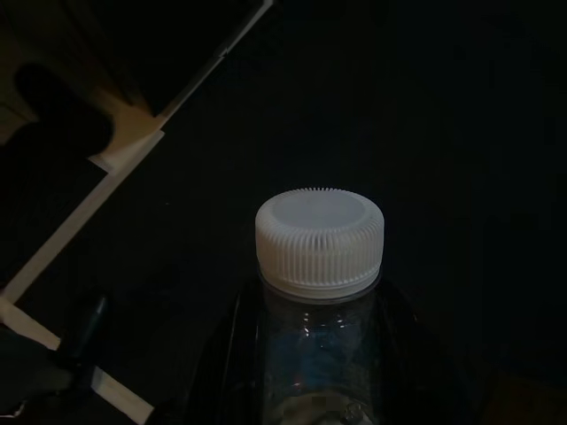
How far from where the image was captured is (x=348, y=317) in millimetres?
76

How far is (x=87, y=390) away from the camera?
50.6 centimetres

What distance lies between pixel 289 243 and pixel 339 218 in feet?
0.040

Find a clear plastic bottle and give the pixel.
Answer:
(319, 336)

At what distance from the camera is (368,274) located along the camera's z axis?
74 millimetres

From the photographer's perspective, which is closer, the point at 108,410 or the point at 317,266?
the point at 317,266

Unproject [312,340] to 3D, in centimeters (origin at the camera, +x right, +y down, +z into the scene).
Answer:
(0.6, 2.9, 7.7)

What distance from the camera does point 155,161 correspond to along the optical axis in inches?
23.40

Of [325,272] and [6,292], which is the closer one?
[325,272]

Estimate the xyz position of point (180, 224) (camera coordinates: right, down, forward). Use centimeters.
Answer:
(-16.6, 2.8, 57.0)

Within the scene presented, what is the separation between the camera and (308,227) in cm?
7.0

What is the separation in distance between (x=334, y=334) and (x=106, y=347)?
55.3cm

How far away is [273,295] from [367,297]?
0.067ft

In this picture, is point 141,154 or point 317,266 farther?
point 141,154

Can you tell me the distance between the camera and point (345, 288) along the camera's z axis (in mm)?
73

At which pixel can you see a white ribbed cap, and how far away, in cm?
(319,242), 6.8 cm

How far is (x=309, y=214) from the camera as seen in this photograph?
0.248ft

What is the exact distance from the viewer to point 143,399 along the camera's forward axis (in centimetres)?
51.1
